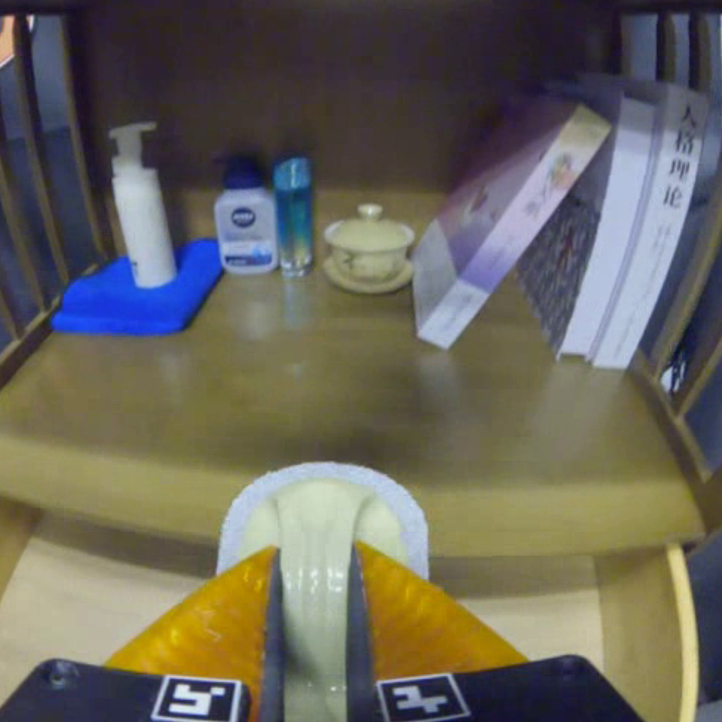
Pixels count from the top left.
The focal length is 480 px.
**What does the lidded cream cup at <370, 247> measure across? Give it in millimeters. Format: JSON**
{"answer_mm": 73}

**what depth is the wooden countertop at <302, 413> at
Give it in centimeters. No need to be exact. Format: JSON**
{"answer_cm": 32}

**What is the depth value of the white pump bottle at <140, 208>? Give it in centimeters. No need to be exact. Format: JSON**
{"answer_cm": 40}

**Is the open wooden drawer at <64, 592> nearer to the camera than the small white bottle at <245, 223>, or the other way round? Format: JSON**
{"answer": "open wooden drawer"}

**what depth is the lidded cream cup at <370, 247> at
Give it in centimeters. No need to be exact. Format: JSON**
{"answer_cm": 40}

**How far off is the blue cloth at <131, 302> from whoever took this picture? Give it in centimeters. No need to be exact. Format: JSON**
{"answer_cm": 40}

